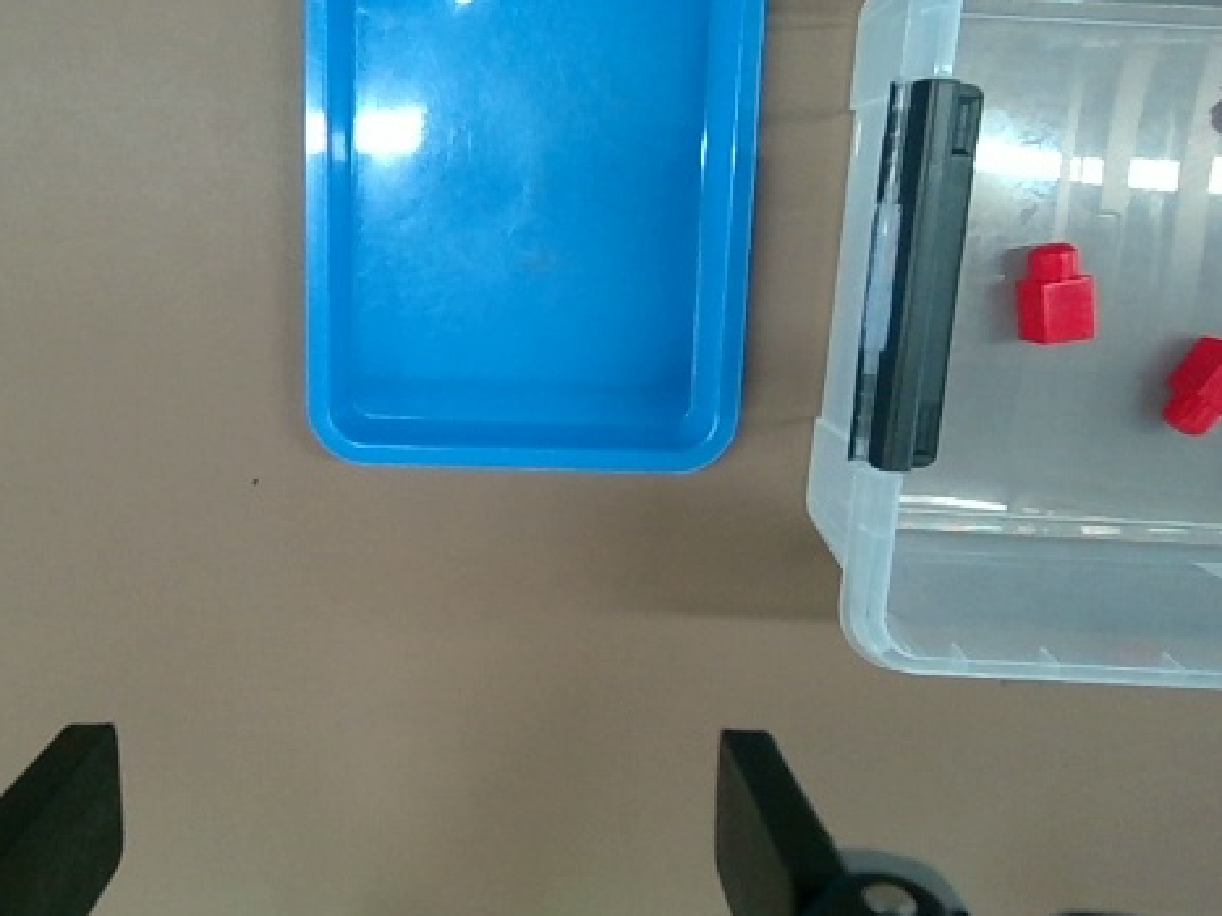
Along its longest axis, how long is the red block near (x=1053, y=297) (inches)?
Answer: 2.3 in
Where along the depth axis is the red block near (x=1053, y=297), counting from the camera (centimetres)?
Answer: 59.4 cm
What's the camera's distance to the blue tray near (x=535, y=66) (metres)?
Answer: 0.612 m
